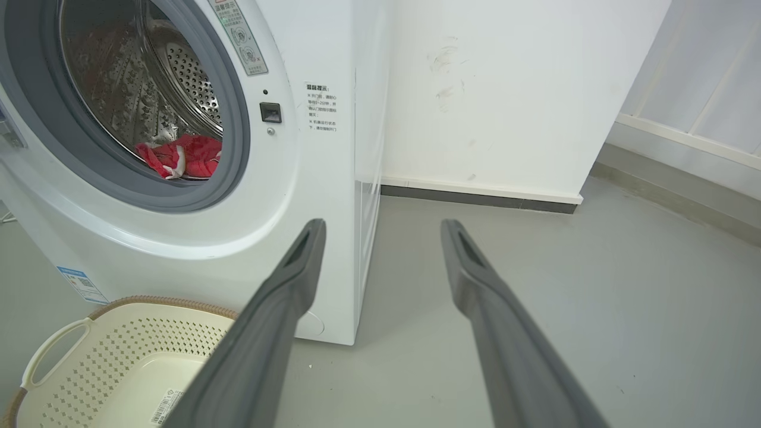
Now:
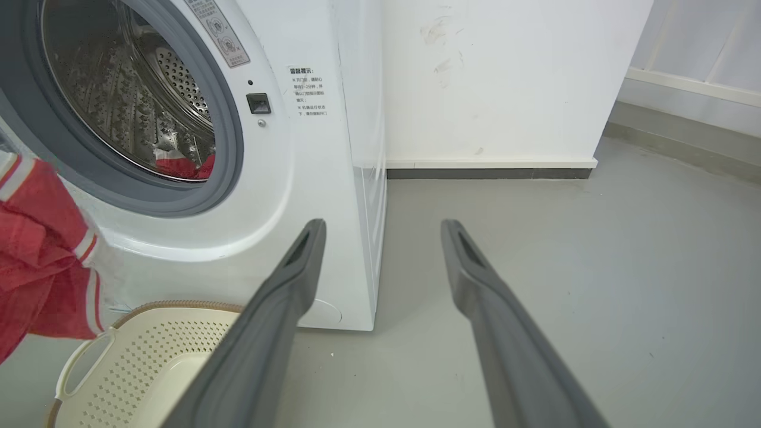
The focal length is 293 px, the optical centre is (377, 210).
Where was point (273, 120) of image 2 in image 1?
[282, 129]
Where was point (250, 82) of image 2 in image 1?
[265, 91]
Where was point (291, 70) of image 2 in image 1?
[308, 86]
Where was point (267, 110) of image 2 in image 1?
[278, 120]
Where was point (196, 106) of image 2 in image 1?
[200, 103]
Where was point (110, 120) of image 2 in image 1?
[113, 109]
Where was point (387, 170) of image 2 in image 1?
[382, 186]
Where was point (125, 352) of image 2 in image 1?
[98, 345]
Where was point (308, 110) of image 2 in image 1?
[319, 124]
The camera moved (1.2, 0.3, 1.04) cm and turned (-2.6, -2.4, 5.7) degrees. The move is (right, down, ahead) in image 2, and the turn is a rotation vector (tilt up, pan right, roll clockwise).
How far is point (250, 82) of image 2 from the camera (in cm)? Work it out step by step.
Same point in image 1: (265, 91)
Lens distortion: small
Corrected for the turn = (265, 91) rotated by (2.6, 2.4, -5.7) degrees = (265, 89)
Parallax in x = 265 - 250 = 15 px
Pixels from centre = 265 - 377 = -112 px
Depth = (focal length * move right - pixels from centre * move ahead) / parallax = (293 * 1.2 - (-112) * 1.04) / 15 = (351.6 - (-116.48)) / 15 = 468.08 / 15 = 31.2 cm
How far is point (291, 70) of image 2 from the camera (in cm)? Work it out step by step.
Same point in image 1: (308, 86)
Lens distortion: small
Corrected for the turn = (308, 86) rotated by (2.6, 2.4, -5.7) degrees = (307, 78)
Parallax in x = 307 - 291 = 16 px
Pixels from centre = 307 - 377 = -70 px
Depth = (focal length * move right - pixels from centre * move ahead) / parallax = (293 * 1.2 - (-70) * 1.04) / 16 = (351.6 - (-72.8)) / 16 = 424.4 / 16 = 26.5 cm
